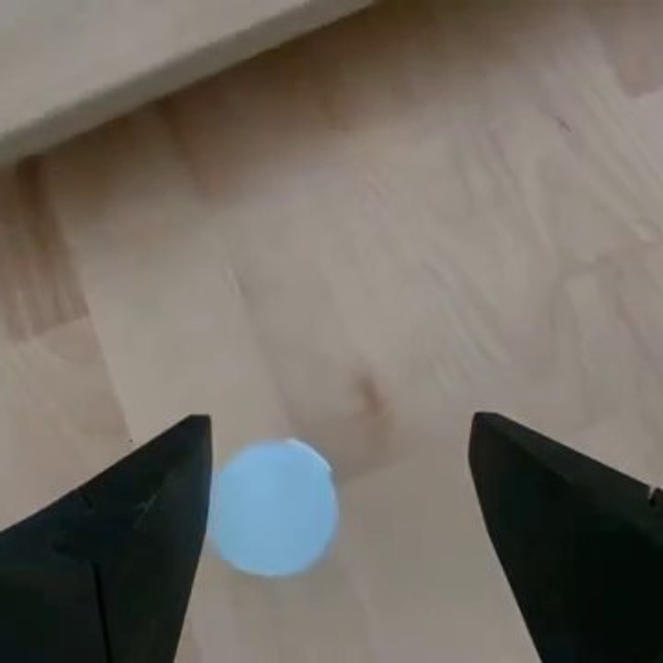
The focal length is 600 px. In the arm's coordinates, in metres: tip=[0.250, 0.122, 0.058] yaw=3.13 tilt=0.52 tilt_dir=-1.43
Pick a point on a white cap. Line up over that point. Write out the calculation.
White cap: at (271, 511)
Spot straight below the gripper: (339, 432)
Error right in the picture: about -0.014 m
Error up in the picture: about -0.015 m
Picture right, in the arm's axes = (cos(yaw), sin(yaw)) = (cos(3.13), sin(3.13)) = (-1.000, 0.012)
Picture up, in the arm's axes = (-sin(yaw), cos(yaw)) = (-0.012, -1.000)
Move = error right * picture right + error up * picture up = -0.014 * (-1.000, 0.012) + (-0.015) * (-0.012, -1.000) = (0.014, 0.015) m
Goal = tip + move = (0.250, 0.122) + (0.014, 0.015) = (0.264, 0.137) m
Length of the move = sqrt(0.014^2 + 0.015^2) = 0.021 m
Lined up before moving (within 0.02 m)? 0.021 >= 0.02, so no
